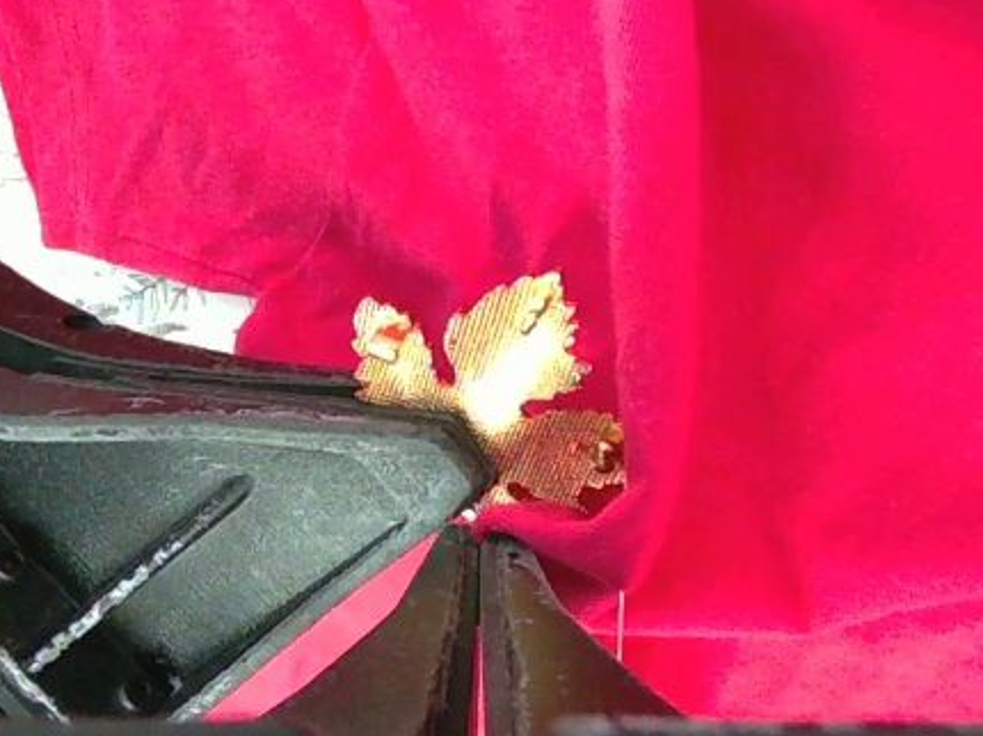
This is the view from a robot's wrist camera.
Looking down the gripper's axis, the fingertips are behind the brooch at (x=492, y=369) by 0.02 metres.
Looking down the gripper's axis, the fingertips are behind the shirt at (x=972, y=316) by 0.03 metres.
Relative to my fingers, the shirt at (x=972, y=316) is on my right.
